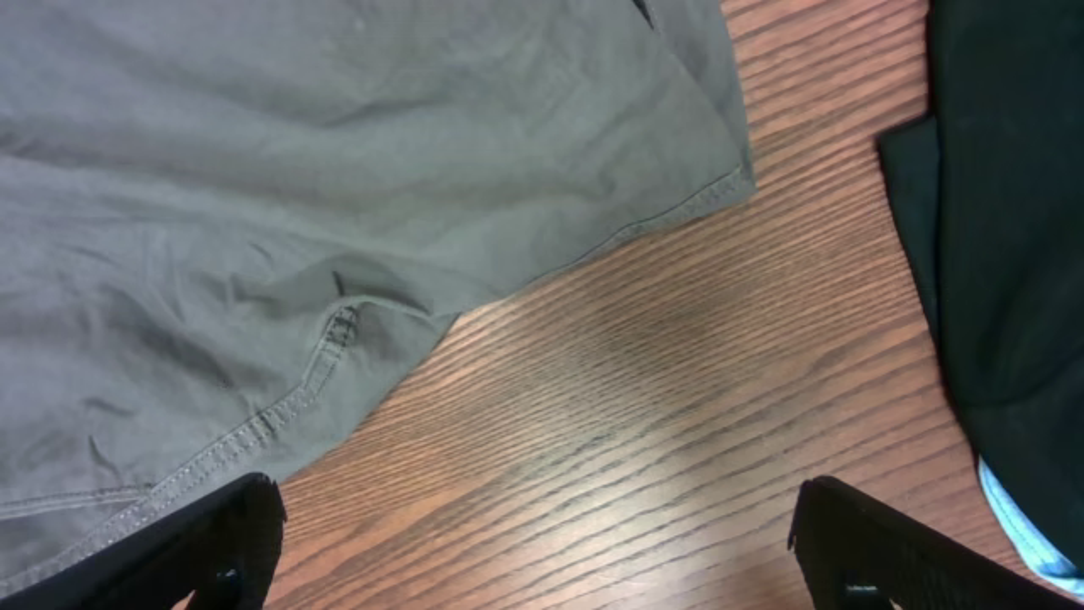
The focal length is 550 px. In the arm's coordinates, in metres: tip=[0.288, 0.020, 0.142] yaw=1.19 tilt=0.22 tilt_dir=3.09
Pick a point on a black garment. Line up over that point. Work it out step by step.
Black garment: at (984, 161)
Going straight down, the gripper lands at: (564, 308)
Error right in the picture ≈ 0.159 m
Error up in the picture ≈ 0.064 m
Picture right, in the arm's axes = (cos(yaw), sin(yaw)) = (cos(1.19), sin(1.19)) = (0.372, 0.928)
Picture up, in the arm's axes = (-sin(yaw), cos(yaw)) = (-0.928, 0.372)
Move = error right · picture right + error up · picture up = 0.159 · (0.372, 0.928) + 0.064 · (-0.928, 0.372) = (0.000, 0.171) m
Goal = tip + move = (0.288, 0.020) + (0.000, 0.171) = (0.288, 0.191) m
Distance to move = √(0.000² + 0.171²) = 0.171 m
Already lined up (within 0.02 m)? 0.171 ≥ 0.02, so no
